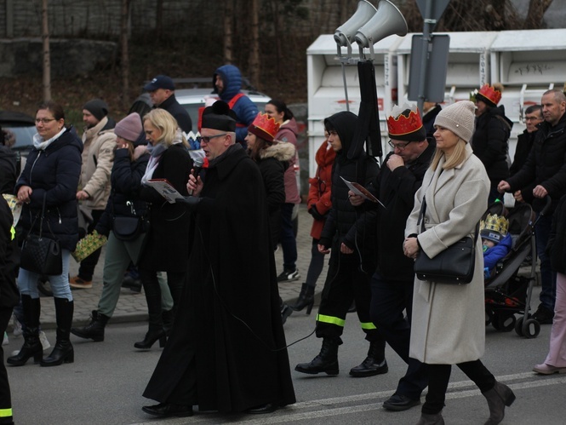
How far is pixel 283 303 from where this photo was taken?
18.9 meters

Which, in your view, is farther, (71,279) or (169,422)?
(71,279)

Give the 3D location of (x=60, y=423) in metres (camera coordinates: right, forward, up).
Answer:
(-1.39, 12.68, -1.32)

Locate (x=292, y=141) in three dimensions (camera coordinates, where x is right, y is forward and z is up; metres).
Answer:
(0.10, 20.90, 0.73)

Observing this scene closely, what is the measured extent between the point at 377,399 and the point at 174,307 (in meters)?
4.08

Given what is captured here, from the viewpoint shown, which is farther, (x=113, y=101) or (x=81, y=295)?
(x=113, y=101)

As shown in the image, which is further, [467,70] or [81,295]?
[467,70]

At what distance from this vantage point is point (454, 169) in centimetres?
1149

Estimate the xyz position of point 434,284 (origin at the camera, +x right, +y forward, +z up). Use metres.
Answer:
(0.86, 11.53, -0.41)

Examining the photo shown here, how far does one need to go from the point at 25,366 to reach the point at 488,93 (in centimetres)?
785

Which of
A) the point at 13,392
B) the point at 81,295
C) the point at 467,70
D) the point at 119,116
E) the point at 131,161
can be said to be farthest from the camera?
the point at 119,116

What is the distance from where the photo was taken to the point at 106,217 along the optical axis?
1745 cm

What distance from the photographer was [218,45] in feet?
160

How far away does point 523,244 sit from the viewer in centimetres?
1730

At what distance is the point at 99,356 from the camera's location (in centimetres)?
1646

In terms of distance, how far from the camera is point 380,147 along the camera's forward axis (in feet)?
46.8

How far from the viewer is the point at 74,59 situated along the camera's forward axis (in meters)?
46.1

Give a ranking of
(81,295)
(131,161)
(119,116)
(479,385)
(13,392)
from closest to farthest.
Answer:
(479,385) < (13,392) < (131,161) < (81,295) < (119,116)

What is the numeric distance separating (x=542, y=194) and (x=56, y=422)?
256 inches

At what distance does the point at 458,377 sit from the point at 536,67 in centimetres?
1330

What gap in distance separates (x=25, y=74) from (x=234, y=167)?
109 feet

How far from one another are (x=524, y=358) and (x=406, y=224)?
357 cm

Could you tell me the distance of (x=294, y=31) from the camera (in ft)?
163
